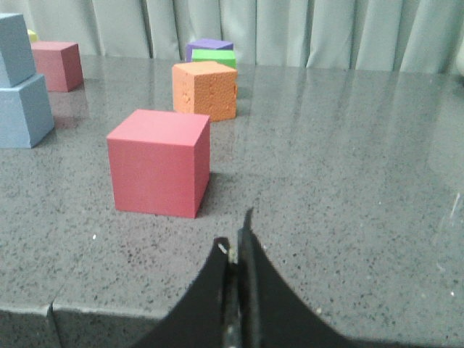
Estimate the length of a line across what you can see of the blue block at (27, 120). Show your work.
True span ≈ 6.6 cm
Edge pixels: (27, 80), (27, 147)
Span in the image = 147 - 80 = 67 px
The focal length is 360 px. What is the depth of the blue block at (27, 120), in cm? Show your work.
Distance from the camera = focal length · true span / span in the image = 360 · 6.6 / 67 = 35.5 cm
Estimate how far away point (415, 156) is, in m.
0.38
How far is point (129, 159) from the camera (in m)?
0.25
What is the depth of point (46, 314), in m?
0.19
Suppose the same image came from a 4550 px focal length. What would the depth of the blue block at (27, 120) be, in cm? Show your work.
Distance from the camera = focal length · true span / span in the image = 4550 · 6.6 / 67 = 448.2 cm
